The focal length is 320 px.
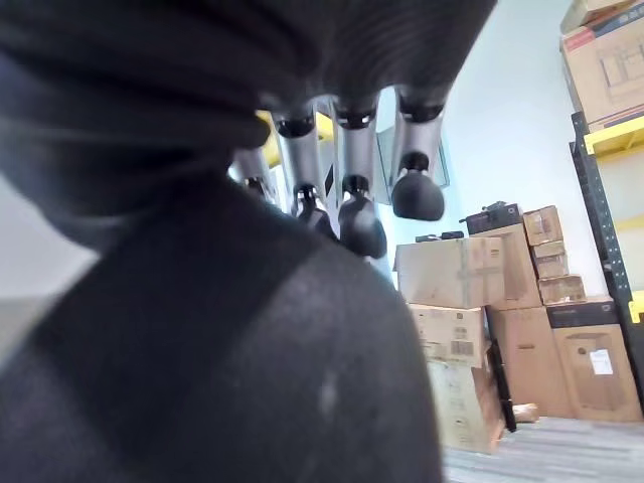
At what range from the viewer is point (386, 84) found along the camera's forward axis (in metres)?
0.08

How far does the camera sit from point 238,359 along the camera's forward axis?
0.06 meters

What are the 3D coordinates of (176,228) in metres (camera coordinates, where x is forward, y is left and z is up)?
(0.067, 0.027, 0.006)

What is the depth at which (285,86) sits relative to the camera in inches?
2.46

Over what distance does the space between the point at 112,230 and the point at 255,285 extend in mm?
31

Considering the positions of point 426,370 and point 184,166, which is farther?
point 426,370

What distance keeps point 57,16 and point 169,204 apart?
0.03 meters

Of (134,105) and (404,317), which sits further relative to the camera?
(404,317)

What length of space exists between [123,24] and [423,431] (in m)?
0.10

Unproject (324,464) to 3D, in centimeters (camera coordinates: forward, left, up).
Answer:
(6.3, -0.4, -4.2)

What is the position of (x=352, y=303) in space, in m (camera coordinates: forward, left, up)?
(0.077, -0.011, -0.011)

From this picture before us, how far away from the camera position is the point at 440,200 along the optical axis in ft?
0.45

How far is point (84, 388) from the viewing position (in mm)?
59

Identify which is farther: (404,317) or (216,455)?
(404,317)

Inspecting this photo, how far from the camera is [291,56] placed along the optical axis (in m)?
0.06

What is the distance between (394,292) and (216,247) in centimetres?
5.4

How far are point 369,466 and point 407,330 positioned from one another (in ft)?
0.11

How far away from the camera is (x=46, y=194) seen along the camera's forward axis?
0.197 feet

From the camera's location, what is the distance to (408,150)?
0.12 m

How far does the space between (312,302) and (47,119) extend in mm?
57

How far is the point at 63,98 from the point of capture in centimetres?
4.8
